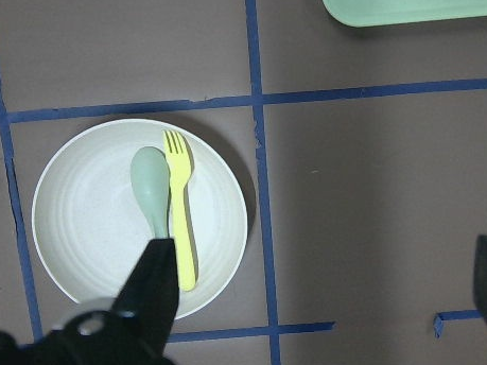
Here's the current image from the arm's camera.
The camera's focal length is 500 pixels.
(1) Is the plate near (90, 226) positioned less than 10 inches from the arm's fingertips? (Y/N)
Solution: N
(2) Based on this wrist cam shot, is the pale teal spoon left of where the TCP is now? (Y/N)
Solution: Y
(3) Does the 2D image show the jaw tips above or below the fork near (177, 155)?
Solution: The jaw tips appear below the fork near (177, 155) in the 2D image.
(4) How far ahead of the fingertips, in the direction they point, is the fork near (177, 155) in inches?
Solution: About 11.7 inches, forward only.
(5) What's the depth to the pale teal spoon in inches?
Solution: The camera is 18.2 inches from the pale teal spoon.
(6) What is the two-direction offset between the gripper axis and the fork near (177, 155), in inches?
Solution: In gripper coordinates, pointing the fingers straight at the fork near (177, 155) calls for a shift of 4.8 inches to the left and 1.9 inches down.
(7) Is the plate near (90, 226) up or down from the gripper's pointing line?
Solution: To aim directly at the plate near (90, 226), the end effector must shift, in its own frame, down.
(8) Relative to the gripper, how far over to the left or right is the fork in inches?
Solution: Approximately 4.8 inches to the left.
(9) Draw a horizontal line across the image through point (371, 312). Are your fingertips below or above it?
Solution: In the image, the fingertips are above point (371, 312).
